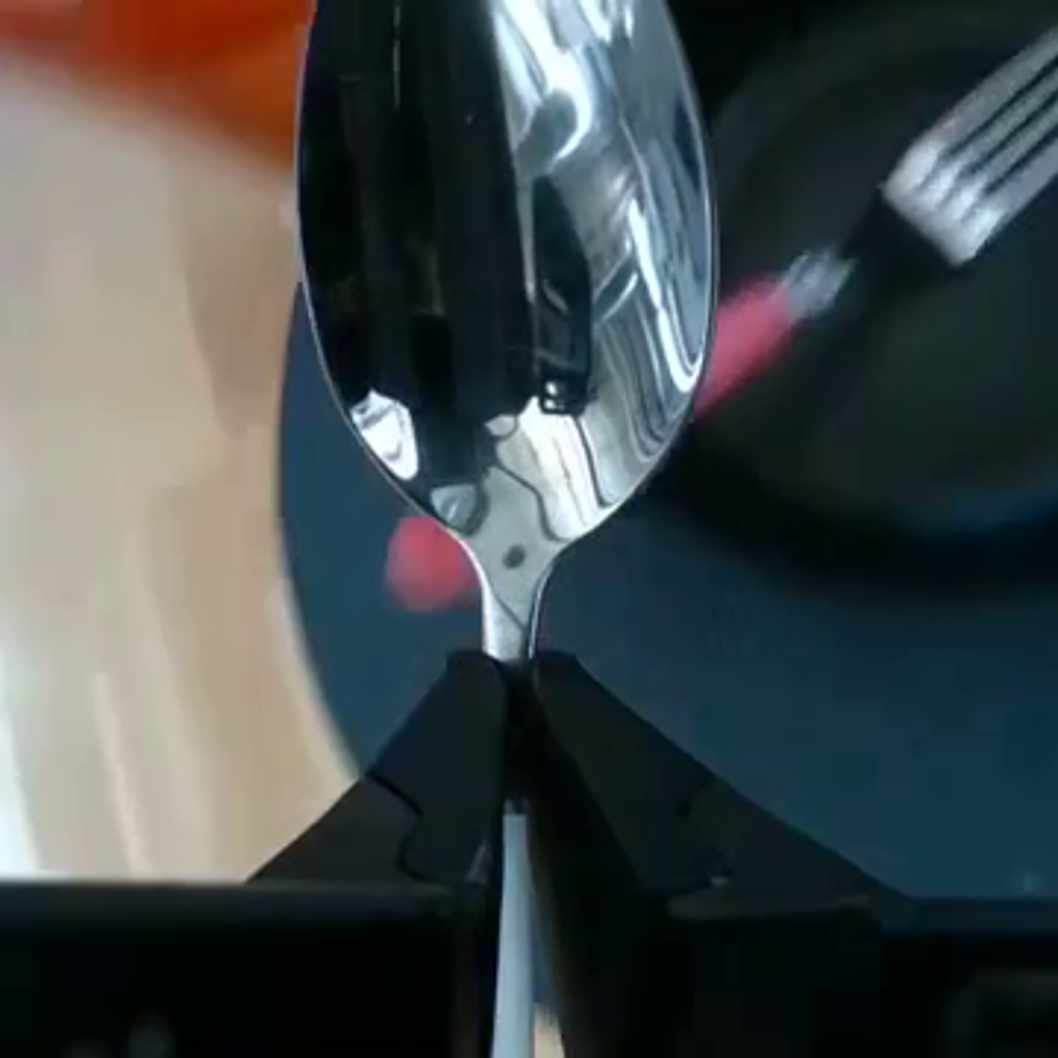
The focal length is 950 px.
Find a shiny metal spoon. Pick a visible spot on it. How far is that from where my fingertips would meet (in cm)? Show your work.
Where the fingertips would meet: at (508, 704), depth ~ 11.0 cm
Shiny metal spoon: at (506, 186), depth ~ 9.6 cm
Ahead = object depth - fingertip depth = 9.6 - 11.0 = -1.4 cm
Right of the fingertips ~ -0.1 cm
Down from the fingertips ~ -5.5 cm
Total distance = sqrt(ahead**2 + right**2 + down**2) = sqrt((-1.4)**2 + (-0.1)**2 + (-5.5)**2) = 5.7 cm
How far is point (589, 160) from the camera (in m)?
0.096
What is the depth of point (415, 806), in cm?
6.9
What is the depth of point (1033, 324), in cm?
21.4
